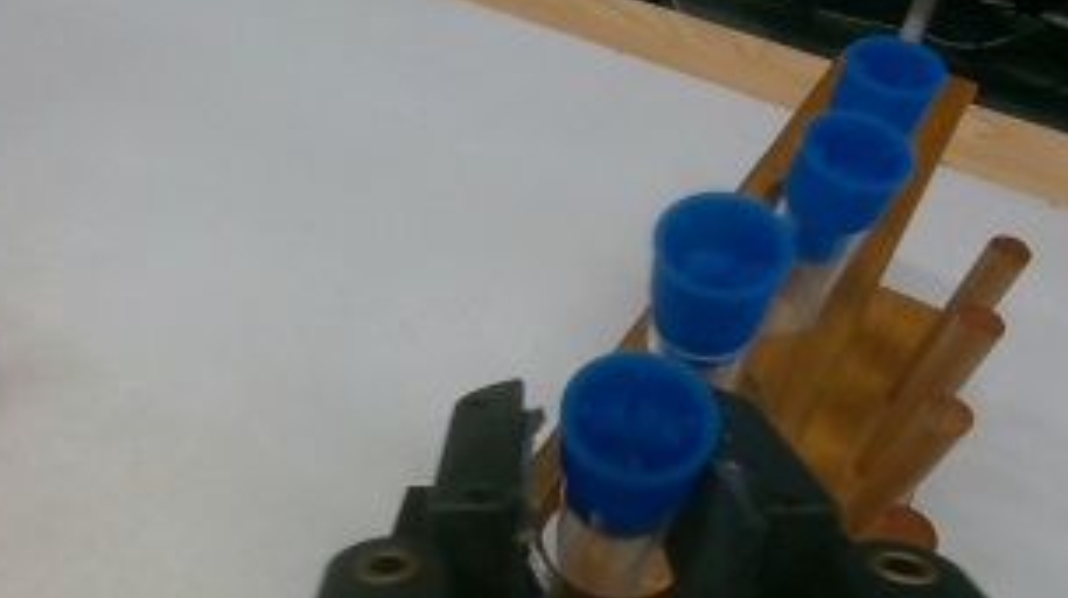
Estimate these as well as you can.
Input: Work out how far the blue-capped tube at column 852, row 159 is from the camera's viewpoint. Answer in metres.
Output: ~0.114 metres
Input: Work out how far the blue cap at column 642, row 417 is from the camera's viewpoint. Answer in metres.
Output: ~0.083 metres
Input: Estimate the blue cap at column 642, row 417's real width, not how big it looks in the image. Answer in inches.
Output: ~0.6 inches
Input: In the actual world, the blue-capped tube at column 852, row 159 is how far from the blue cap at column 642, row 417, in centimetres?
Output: ~6.1 centimetres
